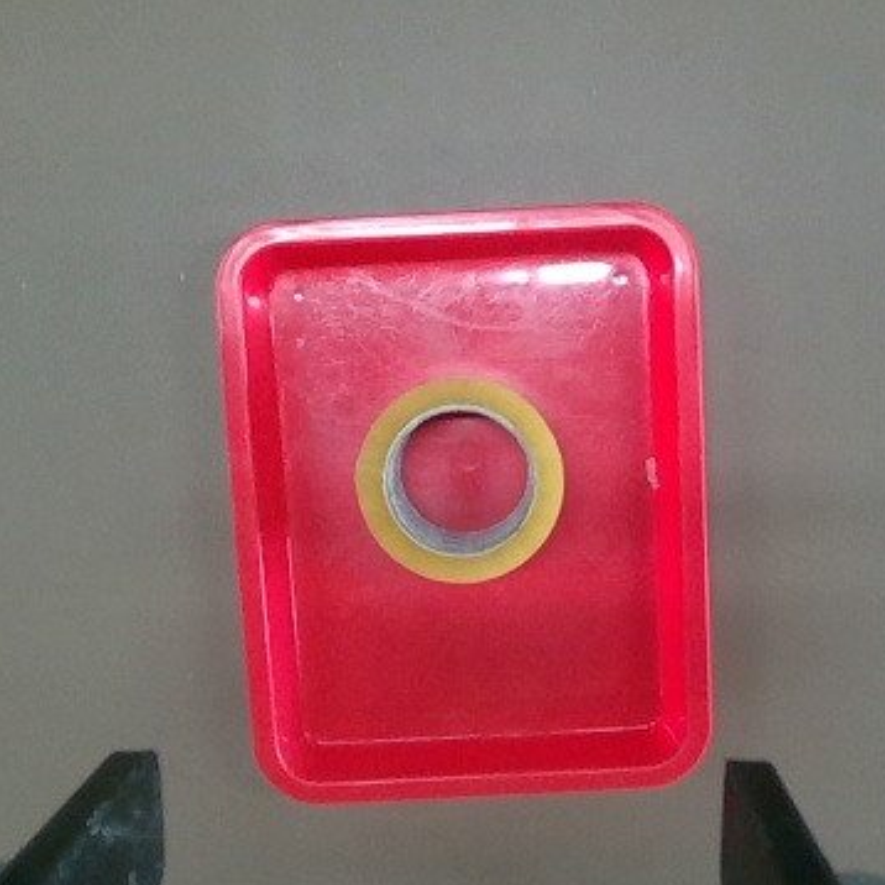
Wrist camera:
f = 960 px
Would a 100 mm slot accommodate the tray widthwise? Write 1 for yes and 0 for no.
0
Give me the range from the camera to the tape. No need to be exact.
roughly 521 mm
